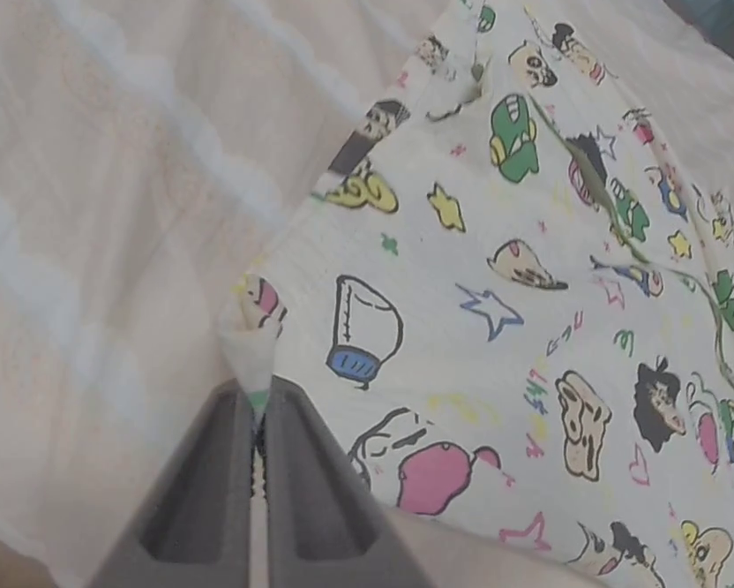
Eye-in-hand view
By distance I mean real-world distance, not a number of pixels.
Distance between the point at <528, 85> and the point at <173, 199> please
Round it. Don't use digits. twenty-four centimetres
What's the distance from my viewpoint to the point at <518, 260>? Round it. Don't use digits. twenty centimetres
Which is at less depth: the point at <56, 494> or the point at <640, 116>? the point at <56, 494>
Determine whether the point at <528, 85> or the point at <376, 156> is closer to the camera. the point at <376, 156>
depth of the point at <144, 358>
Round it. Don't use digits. twelve centimetres
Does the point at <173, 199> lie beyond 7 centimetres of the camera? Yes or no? yes
